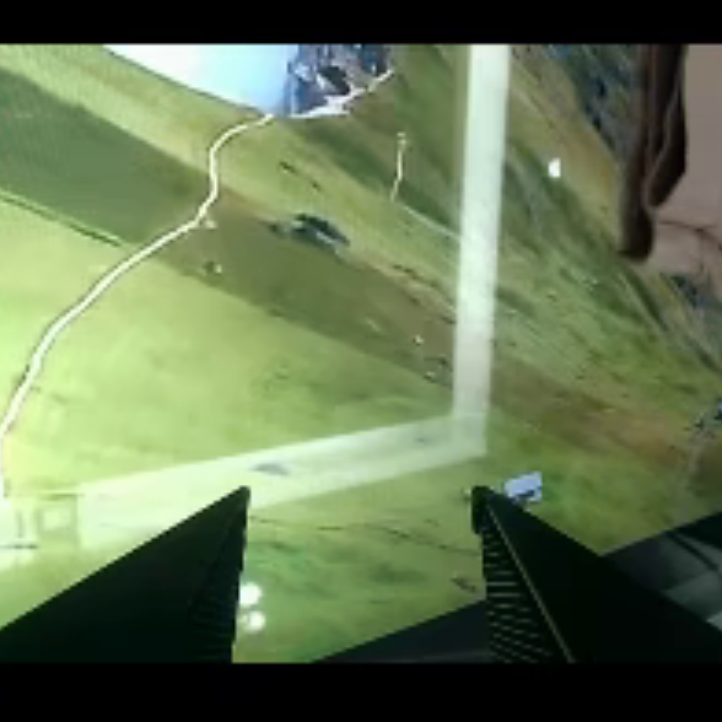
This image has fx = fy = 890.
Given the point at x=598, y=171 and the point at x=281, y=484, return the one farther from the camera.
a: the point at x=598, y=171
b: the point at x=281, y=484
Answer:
a
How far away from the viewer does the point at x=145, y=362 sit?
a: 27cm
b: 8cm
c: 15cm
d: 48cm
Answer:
a
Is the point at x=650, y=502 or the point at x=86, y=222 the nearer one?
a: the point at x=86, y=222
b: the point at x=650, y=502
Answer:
a
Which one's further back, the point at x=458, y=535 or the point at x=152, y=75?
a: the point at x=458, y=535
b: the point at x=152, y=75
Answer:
a
